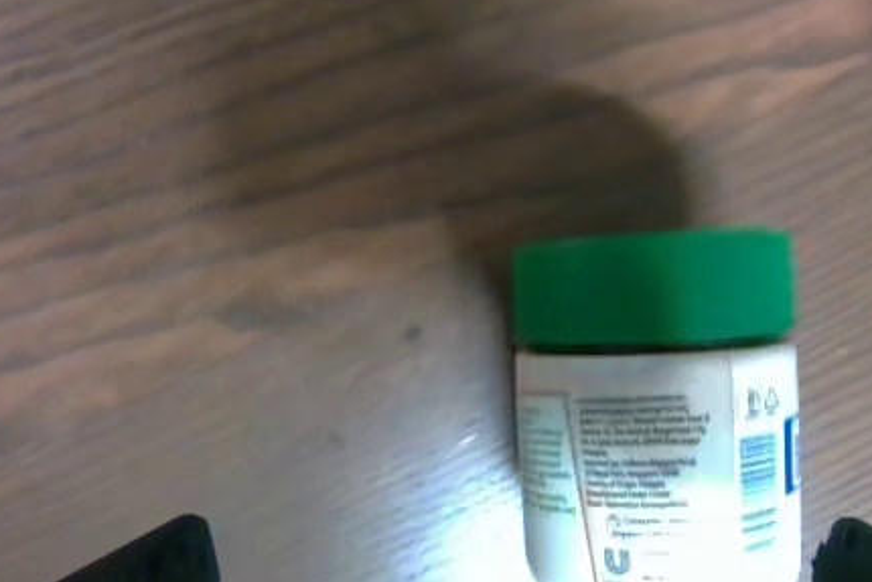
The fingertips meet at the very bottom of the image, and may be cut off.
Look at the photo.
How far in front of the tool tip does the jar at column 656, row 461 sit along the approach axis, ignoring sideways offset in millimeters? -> 37
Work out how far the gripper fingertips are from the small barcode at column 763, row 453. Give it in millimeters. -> 67
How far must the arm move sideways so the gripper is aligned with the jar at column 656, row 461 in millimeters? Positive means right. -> 30
